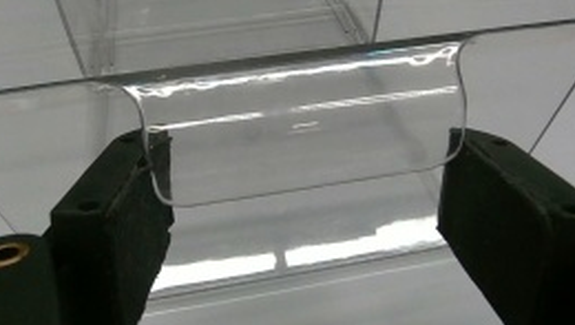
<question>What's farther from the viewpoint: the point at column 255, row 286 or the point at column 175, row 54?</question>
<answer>point at column 175, row 54</answer>
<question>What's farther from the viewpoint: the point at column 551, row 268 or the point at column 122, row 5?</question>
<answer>point at column 122, row 5</answer>
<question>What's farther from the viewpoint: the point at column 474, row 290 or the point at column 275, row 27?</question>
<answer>point at column 275, row 27</answer>
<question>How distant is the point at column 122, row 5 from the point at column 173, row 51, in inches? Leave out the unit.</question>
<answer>2.5</answer>
